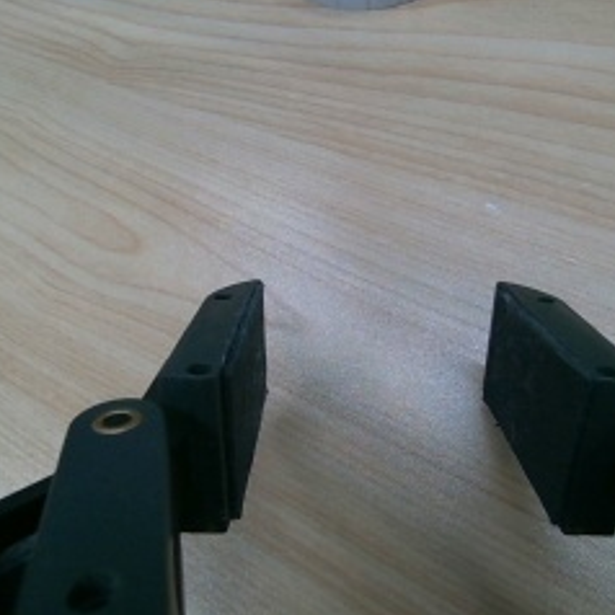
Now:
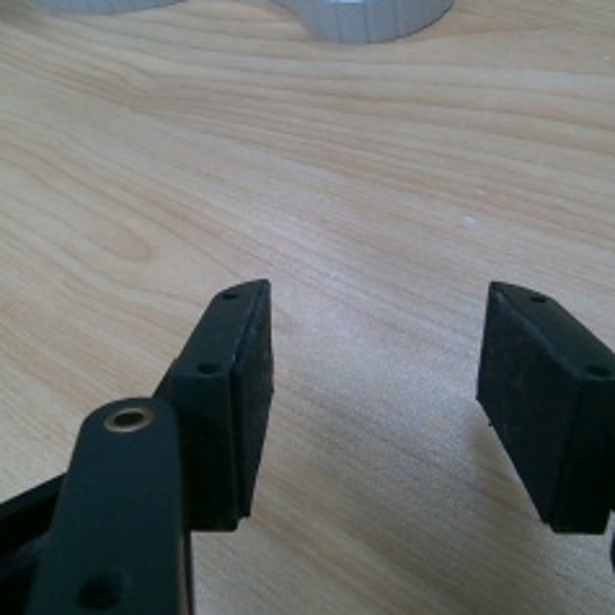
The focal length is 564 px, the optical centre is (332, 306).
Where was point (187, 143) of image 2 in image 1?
[173, 119]
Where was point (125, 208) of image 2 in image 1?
[106, 192]
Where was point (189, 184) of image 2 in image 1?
[178, 166]
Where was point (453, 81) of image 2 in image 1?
[463, 52]
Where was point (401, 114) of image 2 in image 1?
[409, 89]
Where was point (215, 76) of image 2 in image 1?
[201, 44]
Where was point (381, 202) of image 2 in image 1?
[392, 186]
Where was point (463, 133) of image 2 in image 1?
[478, 109]
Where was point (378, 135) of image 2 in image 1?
[385, 112]
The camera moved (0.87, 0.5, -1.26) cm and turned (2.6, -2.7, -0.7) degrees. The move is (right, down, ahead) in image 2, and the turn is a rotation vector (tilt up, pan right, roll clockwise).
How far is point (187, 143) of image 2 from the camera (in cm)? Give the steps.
In image 1: (173, 119)
Lens distortion: small
Without the rotation = (173, 119) rotated by (-2.6, 2.7, 0.7) degrees = (205, 147)
Shift in x = 205 - 187 = 18 px
Pixels from centre = 205 - 332 = -127 px
Depth = (focal length × move right - pixels from centre × move ahead) / shift = (564 × 0.87 - (-127) × (-1.26)) / 18 = (490.68 - 160.02) / 18 = 330.66 / 18 = 18.4 cm
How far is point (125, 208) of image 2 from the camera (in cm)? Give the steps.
In image 1: (106, 192)
Lens distortion: small
Without the rotation = (106, 192) rotated by (-2.6, 2.7, 0.7) degrees = (139, 218)
Shift in x = 139 - 125 = 14 px
Pixels from centre = 139 - 332 = -193 px
Depth = (focal length × move right - pixels from centre × move ahead) / shift = (564 × 0.87 - (-193) × (-1.26)) / 14 = (490.68 - 243.18) / 14 = 247.5 / 14 = 17.7 cm
